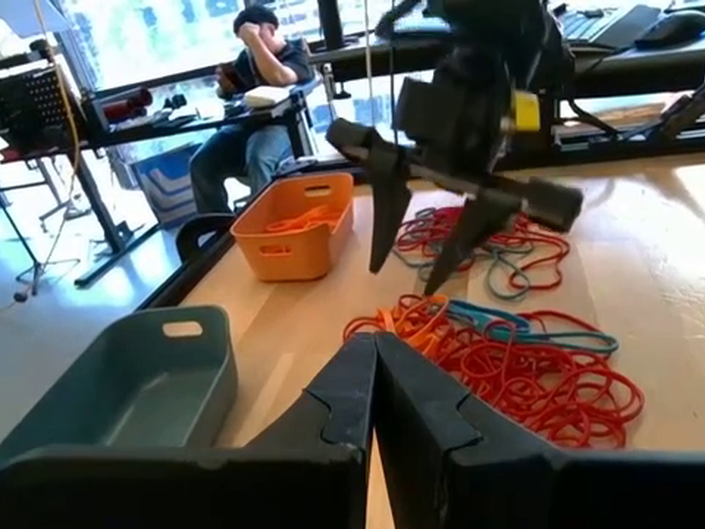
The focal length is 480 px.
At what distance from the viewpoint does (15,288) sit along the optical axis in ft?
8.750

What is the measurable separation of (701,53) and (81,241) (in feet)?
11.021

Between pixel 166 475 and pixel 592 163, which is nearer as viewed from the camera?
pixel 166 475

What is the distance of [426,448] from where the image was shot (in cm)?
6.6

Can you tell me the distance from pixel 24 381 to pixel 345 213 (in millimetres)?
1928

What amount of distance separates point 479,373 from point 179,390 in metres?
0.220

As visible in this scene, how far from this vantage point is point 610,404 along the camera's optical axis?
0.274 m

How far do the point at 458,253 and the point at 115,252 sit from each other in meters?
2.863

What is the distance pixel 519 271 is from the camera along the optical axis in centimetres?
41.3

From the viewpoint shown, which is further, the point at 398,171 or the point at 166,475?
the point at 398,171

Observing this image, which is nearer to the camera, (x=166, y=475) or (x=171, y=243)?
(x=166, y=475)

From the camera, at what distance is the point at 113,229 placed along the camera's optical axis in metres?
2.741

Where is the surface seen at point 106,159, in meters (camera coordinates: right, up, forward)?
(-1.673, 0.714, 3.149)

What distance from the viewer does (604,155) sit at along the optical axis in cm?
58.3

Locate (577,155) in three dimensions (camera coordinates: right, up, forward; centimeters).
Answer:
(27.4, 13.3, 59.1)

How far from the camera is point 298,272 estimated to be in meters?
0.470

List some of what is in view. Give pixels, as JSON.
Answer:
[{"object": "person", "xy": [247, 83]}]

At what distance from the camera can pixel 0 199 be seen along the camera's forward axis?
3.249m
